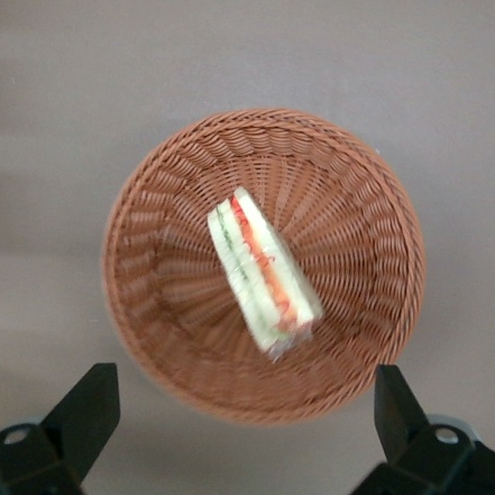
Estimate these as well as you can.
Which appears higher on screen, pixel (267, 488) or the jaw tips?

the jaw tips

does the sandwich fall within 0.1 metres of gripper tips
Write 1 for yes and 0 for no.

0

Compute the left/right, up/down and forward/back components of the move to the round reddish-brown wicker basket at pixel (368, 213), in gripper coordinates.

0.097 metres right, 0.026 metres up, 0.265 metres forward

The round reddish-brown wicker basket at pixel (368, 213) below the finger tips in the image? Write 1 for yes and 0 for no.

0

